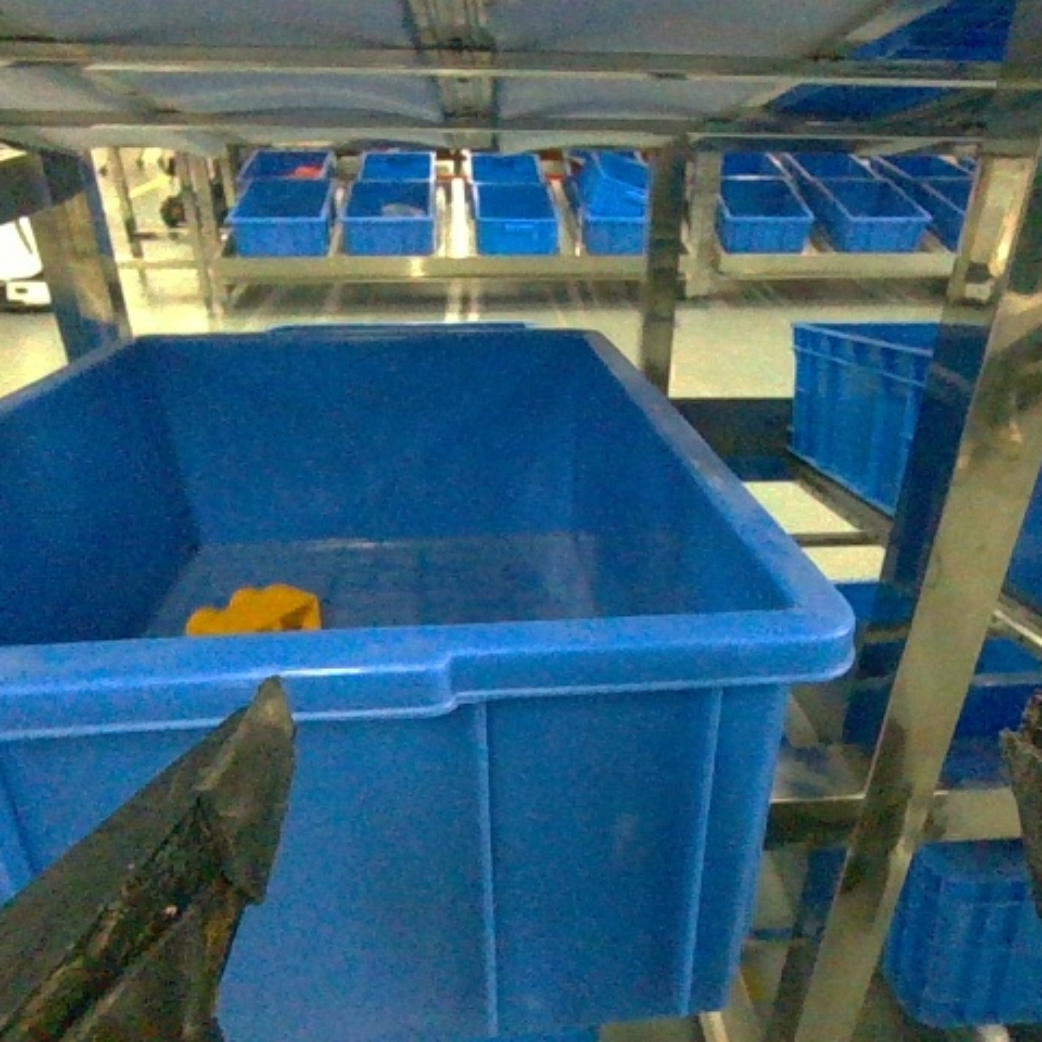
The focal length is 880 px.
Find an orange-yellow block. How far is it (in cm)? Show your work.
Location: (250, 615)
Opposite edges: (192, 614), (320, 604)
Span in pixels = √((320 − 192)² + (614 − 604)²) = 128 px
Real span ≈ 7.6 cm
Depth = focal length × real span ÷ span in pixels = 880 × 7.6 ÷ 128 = 52.2 cm
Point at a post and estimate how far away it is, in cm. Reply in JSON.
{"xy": [984, 545], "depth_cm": 36.5}
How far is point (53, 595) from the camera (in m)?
0.47
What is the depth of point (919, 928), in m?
0.76
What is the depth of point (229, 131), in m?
0.76
